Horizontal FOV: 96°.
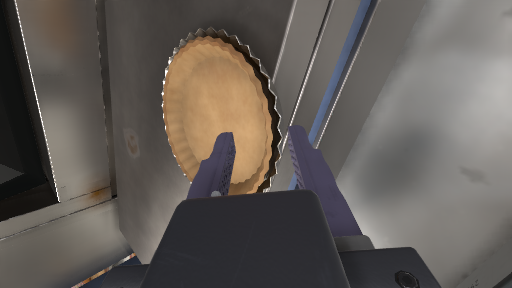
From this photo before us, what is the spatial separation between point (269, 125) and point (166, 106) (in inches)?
7.89

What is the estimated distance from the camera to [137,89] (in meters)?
0.475

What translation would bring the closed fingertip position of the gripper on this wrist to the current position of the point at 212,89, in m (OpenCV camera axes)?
(-0.062, -0.069, 0.139)

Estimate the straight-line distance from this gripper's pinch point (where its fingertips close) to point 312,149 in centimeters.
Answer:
4.9

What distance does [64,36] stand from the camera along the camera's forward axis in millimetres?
462

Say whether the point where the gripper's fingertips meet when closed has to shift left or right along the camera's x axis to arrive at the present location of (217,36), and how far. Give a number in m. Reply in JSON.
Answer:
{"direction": "left", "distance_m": 0.049}

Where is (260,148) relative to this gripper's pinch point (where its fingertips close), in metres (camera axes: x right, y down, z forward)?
(0.002, 0.009, 0.107)

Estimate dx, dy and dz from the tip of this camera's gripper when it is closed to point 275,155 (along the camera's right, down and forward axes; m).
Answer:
(0.019, 0.017, 0.106)

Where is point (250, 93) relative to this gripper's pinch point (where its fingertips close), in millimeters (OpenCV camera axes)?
(-10, -55, 98)

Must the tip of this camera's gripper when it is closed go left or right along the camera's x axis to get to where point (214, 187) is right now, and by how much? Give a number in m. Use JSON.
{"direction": "left", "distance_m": 0.023}

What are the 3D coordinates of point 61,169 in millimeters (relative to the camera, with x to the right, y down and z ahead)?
(-484, 63, 576)

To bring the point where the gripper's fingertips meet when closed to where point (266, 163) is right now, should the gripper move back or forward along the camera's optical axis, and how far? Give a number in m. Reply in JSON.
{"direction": "forward", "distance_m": 0.078}

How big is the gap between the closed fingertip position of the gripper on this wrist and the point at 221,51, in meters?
0.148

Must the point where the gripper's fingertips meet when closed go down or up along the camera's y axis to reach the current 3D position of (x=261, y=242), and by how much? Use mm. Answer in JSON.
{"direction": "down", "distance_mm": 20}

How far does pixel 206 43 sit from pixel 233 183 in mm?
182

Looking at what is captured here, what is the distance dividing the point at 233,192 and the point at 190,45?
193 mm

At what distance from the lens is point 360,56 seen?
414mm

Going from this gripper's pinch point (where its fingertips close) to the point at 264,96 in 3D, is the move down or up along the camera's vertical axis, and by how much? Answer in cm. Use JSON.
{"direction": "up", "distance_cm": 4.4}

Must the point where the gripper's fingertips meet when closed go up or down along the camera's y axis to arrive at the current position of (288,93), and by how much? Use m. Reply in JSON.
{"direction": "up", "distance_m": 0.060}

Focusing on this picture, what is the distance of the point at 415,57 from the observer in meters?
0.623
